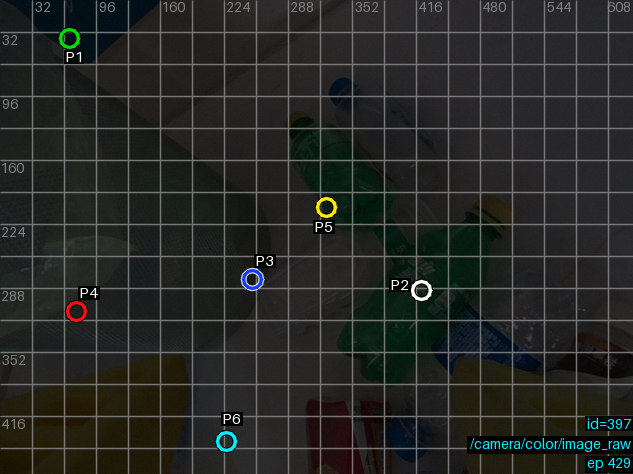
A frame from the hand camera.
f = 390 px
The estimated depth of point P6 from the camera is 38.5 cm.
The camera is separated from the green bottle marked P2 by 26.8 cm.
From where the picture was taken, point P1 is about 55.2 cm away.
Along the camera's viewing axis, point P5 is 35.2 cm out.
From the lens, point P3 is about 41.0 cm away.
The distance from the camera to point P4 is 27.2 cm.
